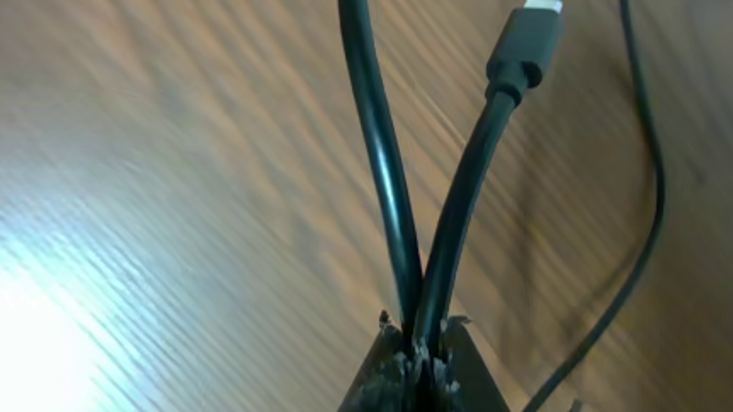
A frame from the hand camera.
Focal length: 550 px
Quick one: the surface at [126, 17] nearer the lens than the surface at [725, 397]? (Y/N)
Y
Camera distance of the surface at [118, 380] (mm)? Answer in a sentence.
The distance between the lens and the surface at [118, 380] is 237 millimetres.
How far apart are the surface at [114, 309] and the surface at [541, 324] in real space, point to point (mm)? Answer in a sentence.
In the real scene, the surface at [114, 309] and the surface at [541, 324] are separated by 189 millimetres, point to point.
Say the depth of the surface at [114, 309]. Use mm. Answer in a sentence.
From the lens, the surface at [114, 309] is about 237 millimetres away.
From the camera's point of view, is the surface at [599, 152] more than 200 millimetres away? (Y/N)
Y
Could you estimate how far the surface at [541, 324] is from the camera (mm)? Answer in a sentence.
The surface at [541, 324] is at a depth of 263 millimetres.
